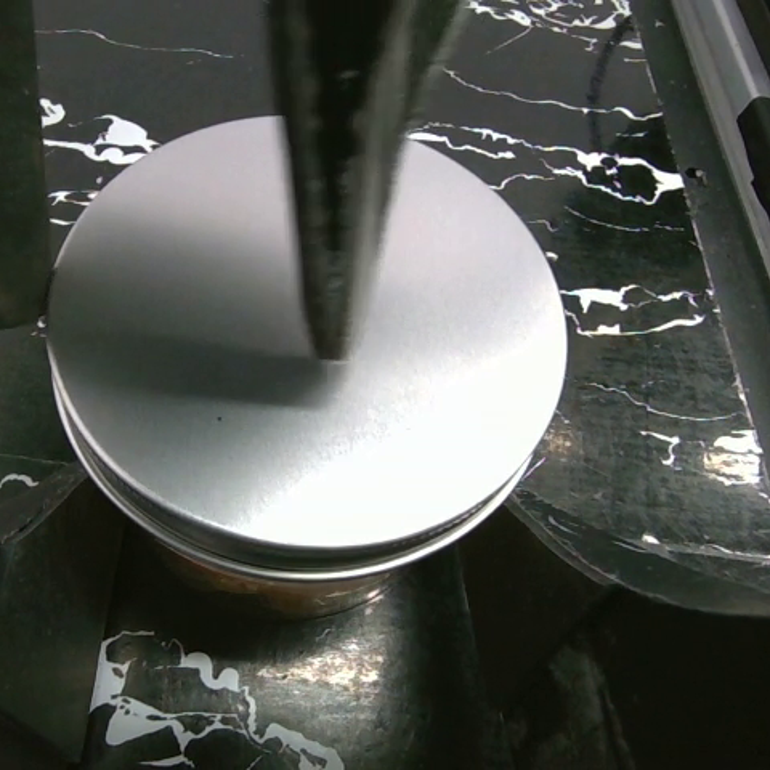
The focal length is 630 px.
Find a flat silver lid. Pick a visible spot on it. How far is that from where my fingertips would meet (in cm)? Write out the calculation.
Where the fingertips would meet: at (295, 472), depth ≈ 14.9 cm
Flat silver lid: at (446, 369), depth ≈ 9.4 cm
Forward = object depth - fingertip depth = 9.4 - 14.9 = -5.5 cm
Right of the fingertips ≈ 2.3 cm
Down from the fingertips ≈ -2.2 cm
Total distance = sqrt(forward^2 + right^2 + down^2) = sqrt((-5.5)^2 + 2.3^2 + (-2.2)^2) = 6.4 cm
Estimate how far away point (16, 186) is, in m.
0.087
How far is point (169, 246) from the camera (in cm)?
10.1
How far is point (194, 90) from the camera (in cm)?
22.8
